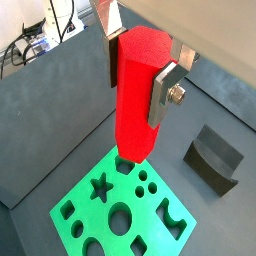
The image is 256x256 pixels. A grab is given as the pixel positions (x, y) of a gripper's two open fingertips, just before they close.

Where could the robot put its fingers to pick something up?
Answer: [[223, 169], [226, 199]]

